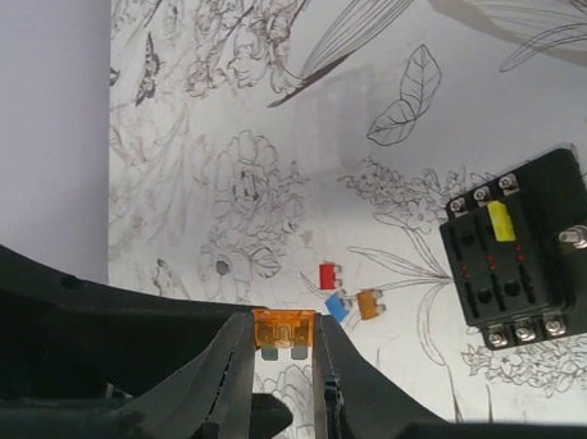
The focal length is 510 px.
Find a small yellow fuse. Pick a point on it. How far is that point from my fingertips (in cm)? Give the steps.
Where the fingertips would meet: at (269, 327), depth ≈ 14.9 cm
Small yellow fuse: at (499, 215), depth ≈ 23.4 cm
Forward = object depth − fingertip depth = 23.4 − 14.9 = 8.5 cm
Right of the fingertips ≈ 10.4 cm
Down from the fingertips ≈ -4.2 cm
Straight-line distance = √(forward² + right² + down²) = √(8.5² + 10.4² + (-4.2)²) = 14.1 cm
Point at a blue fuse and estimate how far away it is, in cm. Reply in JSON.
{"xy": [337, 305], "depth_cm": 36.1}
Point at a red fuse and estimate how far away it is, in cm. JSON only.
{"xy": [328, 270], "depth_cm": 36.7}
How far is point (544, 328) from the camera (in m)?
0.241
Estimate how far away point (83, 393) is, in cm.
20.1
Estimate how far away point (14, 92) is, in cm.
67.1
